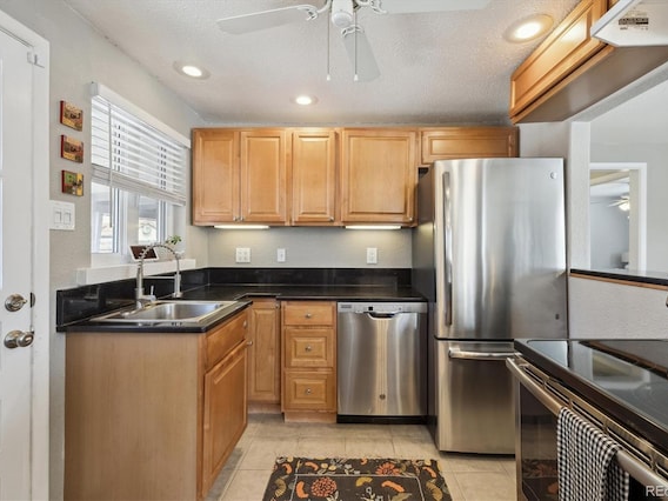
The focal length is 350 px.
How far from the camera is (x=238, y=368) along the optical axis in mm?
2019

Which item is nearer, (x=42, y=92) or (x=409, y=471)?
(x=42, y=92)

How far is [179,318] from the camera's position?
2.20m

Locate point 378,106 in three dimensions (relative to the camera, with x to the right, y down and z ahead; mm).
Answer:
(337, -1091, 2613)

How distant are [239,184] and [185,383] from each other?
1.68 meters

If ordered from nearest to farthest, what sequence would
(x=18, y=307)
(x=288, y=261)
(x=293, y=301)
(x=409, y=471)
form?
1. (x=18, y=307)
2. (x=409, y=471)
3. (x=293, y=301)
4. (x=288, y=261)

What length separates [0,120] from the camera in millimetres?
1294

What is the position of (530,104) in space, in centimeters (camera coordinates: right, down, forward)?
(108, -80, 185)

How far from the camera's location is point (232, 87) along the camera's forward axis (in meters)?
2.36

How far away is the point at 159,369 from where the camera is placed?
1546mm

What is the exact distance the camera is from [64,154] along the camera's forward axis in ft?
5.09

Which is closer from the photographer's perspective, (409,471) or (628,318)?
(628,318)

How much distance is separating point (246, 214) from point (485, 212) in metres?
1.77

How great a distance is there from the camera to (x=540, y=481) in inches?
36.5

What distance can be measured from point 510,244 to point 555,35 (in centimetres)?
106

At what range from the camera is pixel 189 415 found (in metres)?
1.53

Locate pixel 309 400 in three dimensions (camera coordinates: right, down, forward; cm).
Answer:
(-17, 107, 248)

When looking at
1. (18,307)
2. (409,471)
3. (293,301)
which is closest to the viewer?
(18,307)

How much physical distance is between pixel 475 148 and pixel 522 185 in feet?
2.55

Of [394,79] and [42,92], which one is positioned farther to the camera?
[394,79]

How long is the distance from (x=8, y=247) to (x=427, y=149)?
8.20 ft

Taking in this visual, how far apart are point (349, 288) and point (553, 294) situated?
1.48m

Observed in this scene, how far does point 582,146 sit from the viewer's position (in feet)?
6.66
